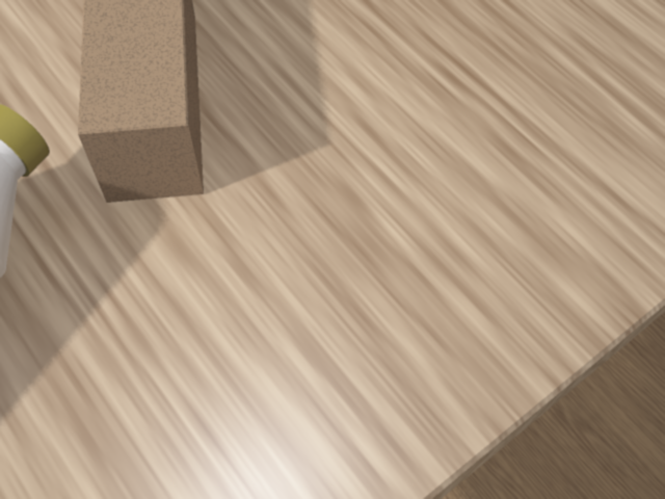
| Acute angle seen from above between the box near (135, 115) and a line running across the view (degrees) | 83 |
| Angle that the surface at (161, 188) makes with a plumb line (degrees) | 0 |
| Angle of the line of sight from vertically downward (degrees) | 29 |
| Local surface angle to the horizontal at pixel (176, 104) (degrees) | 0 |
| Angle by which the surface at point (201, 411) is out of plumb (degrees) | 90 |
